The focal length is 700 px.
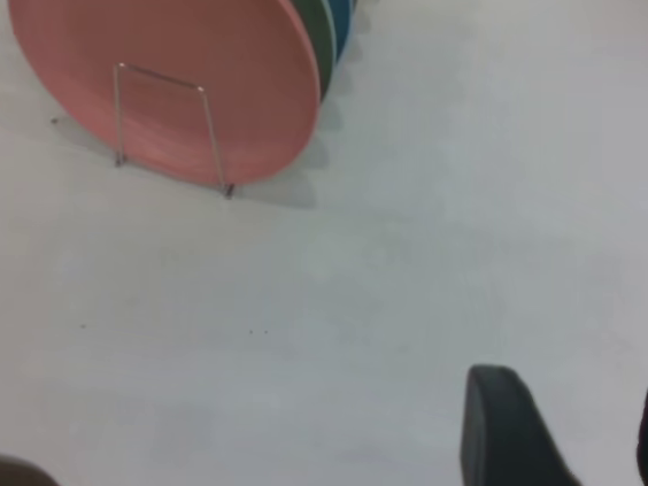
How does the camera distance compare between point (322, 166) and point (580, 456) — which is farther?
point (322, 166)

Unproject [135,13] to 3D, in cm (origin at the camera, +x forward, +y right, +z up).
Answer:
(43.4, -11.7, 14.3)

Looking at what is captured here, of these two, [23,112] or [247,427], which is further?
[23,112]

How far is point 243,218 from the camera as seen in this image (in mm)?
494

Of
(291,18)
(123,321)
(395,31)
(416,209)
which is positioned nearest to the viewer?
(291,18)

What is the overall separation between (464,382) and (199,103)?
0.843 ft

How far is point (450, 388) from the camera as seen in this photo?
1.461 ft

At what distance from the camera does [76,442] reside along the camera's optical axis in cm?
40.3

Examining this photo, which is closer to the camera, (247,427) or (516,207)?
(247,427)

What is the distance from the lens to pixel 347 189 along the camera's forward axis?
1.700 feet

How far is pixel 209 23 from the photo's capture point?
0.43m

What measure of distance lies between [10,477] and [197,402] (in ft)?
0.36

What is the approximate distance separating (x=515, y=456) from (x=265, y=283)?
1.249 feet

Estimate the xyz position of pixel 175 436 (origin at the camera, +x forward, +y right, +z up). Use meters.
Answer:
(0.411, -0.088, -0.114)

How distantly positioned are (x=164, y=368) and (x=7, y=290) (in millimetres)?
117

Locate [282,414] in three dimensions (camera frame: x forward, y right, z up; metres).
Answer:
(0.425, -0.026, -0.104)

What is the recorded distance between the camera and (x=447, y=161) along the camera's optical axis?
54.2 centimetres

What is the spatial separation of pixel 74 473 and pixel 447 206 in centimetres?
30.8

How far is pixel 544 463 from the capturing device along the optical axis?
9.3 cm

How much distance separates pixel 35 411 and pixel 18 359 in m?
0.04

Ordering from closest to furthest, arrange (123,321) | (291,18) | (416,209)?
(291,18) → (123,321) → (416,209)

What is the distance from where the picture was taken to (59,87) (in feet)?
1.57

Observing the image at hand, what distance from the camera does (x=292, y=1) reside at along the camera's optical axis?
1.257 ft
